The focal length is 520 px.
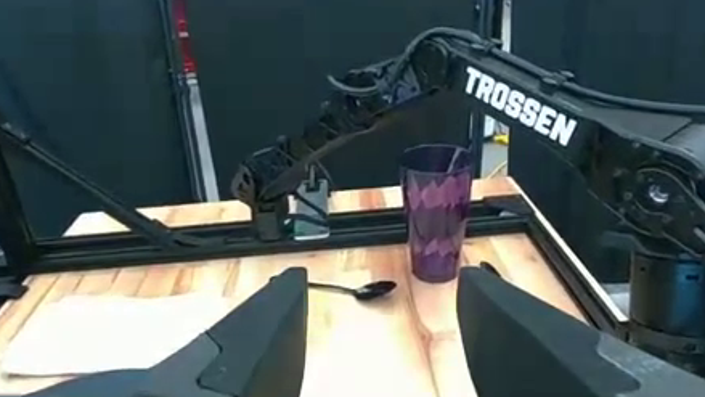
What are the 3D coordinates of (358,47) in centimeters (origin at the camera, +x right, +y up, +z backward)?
(1.5, 40.9, -140.8)

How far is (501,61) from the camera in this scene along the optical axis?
401 mm

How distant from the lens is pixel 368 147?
4.973 ft

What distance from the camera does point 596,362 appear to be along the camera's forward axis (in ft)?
0.219

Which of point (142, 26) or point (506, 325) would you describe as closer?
point (506, 325)

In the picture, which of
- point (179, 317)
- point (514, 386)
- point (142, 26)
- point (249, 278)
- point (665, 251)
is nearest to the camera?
point (514, 386)

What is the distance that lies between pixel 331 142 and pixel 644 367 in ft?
1.606

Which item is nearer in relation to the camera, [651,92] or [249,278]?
[249,278]

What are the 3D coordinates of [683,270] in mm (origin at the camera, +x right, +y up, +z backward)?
(200, -44, -322)

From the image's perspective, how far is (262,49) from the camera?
1.385 metres

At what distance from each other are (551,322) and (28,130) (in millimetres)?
1649

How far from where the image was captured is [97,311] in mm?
643

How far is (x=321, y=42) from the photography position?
139.2cm

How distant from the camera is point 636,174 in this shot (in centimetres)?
31.7

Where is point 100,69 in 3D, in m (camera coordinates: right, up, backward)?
(-0.683, 0.347, -1.371)

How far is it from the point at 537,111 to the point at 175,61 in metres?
1.233

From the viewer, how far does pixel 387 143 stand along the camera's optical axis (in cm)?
152.1

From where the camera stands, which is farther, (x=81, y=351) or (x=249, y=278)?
(x=249, y=278)

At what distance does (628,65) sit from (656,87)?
0.114 m

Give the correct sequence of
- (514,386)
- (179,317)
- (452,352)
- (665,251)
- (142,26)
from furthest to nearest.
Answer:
(142,26), (179,317), (452,352), (665,251), (514,386)

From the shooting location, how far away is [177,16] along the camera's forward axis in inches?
53.28

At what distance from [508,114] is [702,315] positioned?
0.174 m

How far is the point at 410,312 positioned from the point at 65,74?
1.225 m
